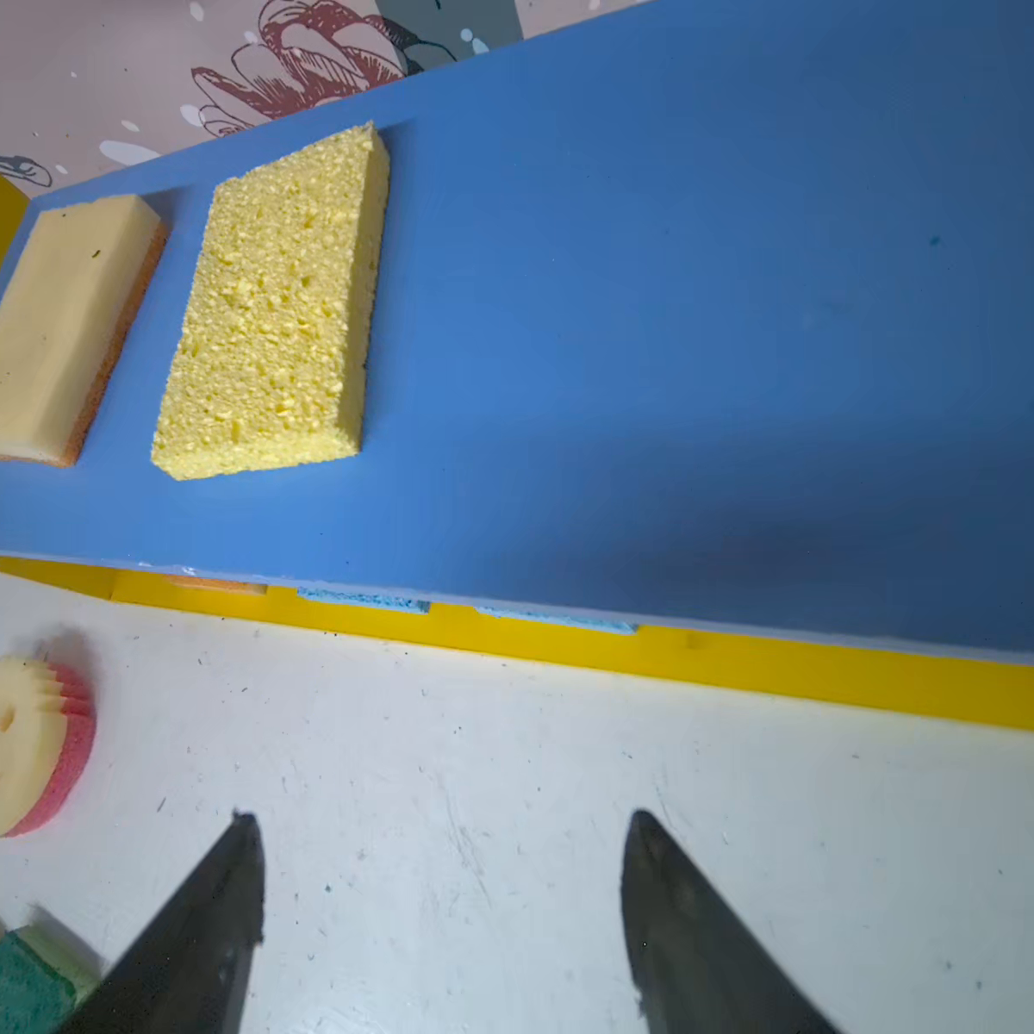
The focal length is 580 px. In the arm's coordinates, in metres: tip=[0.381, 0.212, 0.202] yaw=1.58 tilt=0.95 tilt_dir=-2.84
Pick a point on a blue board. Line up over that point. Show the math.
Blue board: at (821, 328)
Going straight down, the gripper lands at: (599, 806)
Offset right in the image: about 0.085 m
Offset up in the image: about 0.101 m
Image right, in the arm's axes = (cos(yaw), sin(yaw)) = (cos(1.58), sin(1.58)) = (-0.009, 1.000)
Image up, in the arm's axes = (-sin(yaw), cos(yaw)) = (-1.000, -0.009)
Move = offset right * image right + offset up * image up = 0.085 * (-0.009, 1.000) + 0.101 * (-1.000, -0.009) = (-0.102, 0.084) m
Target = tip + move = (0.381, 0.212) + (-0.102, 0.084) = (0.279, 0.296) m
Length of the move = sqrt((-0.102)^2 + 0.084^2) = 0.132 m
Lined up to begin with (within 0.02 m)? 0.132 >= 0.02, so no
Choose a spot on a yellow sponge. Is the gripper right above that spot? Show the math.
Yellow sponge: at (264, 396)
Going straight down, the gripper lands at: (599, 806)
Offset right in the image: about -0.071 m
Offset up in the image: about 0.116 m
Image right, in the arm's axes = (cos(yaw), sin(yaw)) = (cos(1.58), sin(1.58)) = (-0.009, 1.000)
Image up, in the arm's axes = (-sin(yaw), cos(yaw)) = (-1.000, -0.009)
Move = offset right * image right + offset up * image up = -0.071 * (-0.009, 1.000) + 0.116 * (-1.000, -0.009) = (-0.115, -0.072) m
Target = tip + move = (0.381, 0.212) + (-0.115, -0.072) = (0.266, 0.140) m
Length of the move = sqrt((-0.115)^2 + (-0.072)^2) = 0.136 m
Lined up (within 0.02 m)? 0.136 >= 0.02, so no
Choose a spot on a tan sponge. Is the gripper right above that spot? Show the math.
Tan sponge: at (34, 382)
Going straight down, the gripper lands at: (599, 806)
Offset right in the image: about -0.188 m
Offset up in the image: about 0.150 m
Image right, in the arm's axes = (cos(yaw), sin(yaw)) = (cos(1.58), sin(1.58)) = (-0.009, 1.000)
Image up, in the arm's axes = (-sin(yaw), cos(yaw)) = (-1.000, -0.009)
Move = offset right * image right + offset up * image up = -0.188 * (-0.009, 1.000) + 0.150 * (-1.000, -0.009) = (-0.148, -0.189) m
Target = tip + move = (0.381, 0.212) + (-0.148, -0.189) = (0.233, 0.023) m
Length of the move = sqrt((-0.148)^2 + (-0.189)^2) = 0.240 m
Lined up (within 0.02 m)? 0.240 >= 0.02, so no
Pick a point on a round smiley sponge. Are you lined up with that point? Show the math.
Round smiley sponge: at (17, 734)
Going straight down, the gripper lands at: (599, 806)
Offset right in the image: about -0.342 m
Offset up in the image: about 0.036 m
Image right, in the arm's axes = (cos(yaw), sin(yaw)) = (cos(1.58), sin(1.58)) = (-0.009, 1.000)
Image up, in the arm's axes = (-sin(yaw), cos(yaw)) = (-1.000, -0.009)
Move = offset right * image right + offset up * image up = -0.342 * (-0.009, 1.000) + 0.036 * (-1.000, -0.009) = (-0.033, -0.342) m
Target = tip + move = (0.381, 0.212) + (-0.033, -0.342) = (0.348, -0.130) m
Length of the move = sqrt((-0.033)^2 + (-0.342)^2) = 0.344 m
Lined up (within 0.02 m)? 0.344 >= 0.02, so no
